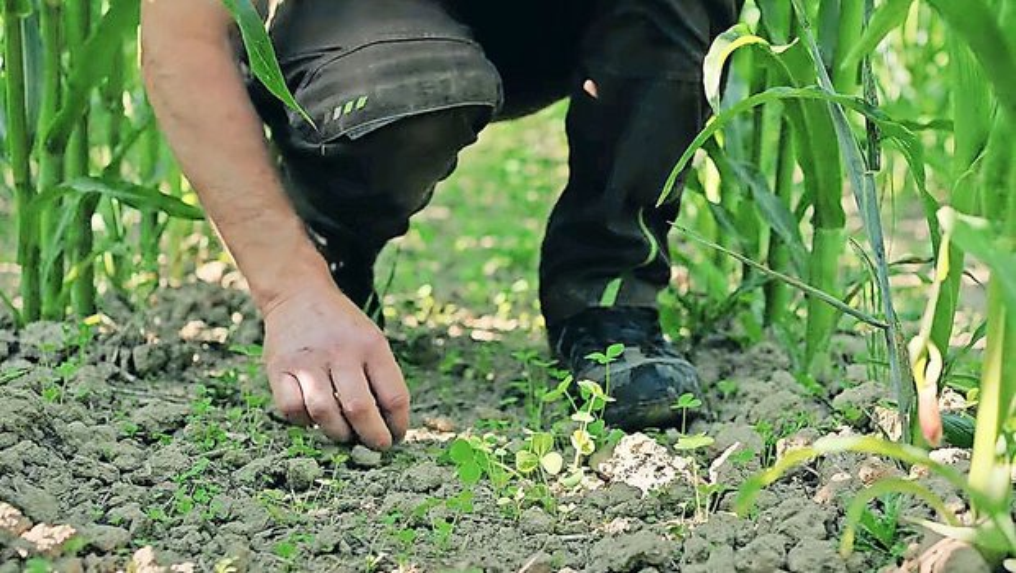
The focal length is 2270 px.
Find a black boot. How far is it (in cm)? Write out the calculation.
Position in the image: (633, 369)
Edge pixels: (569, 318), (680, 413)
Apparent size = √((680 − 569)² + (413 − 318)²) = 146 px
Actual size ≈ 13.5 cm
Depth = focal length × actual size ÷ apparent size = 2270 × 13.5 ÷ 146 = 209.9 cm
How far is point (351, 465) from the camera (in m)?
1.924
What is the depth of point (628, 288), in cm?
218.2
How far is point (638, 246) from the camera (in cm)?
218.1
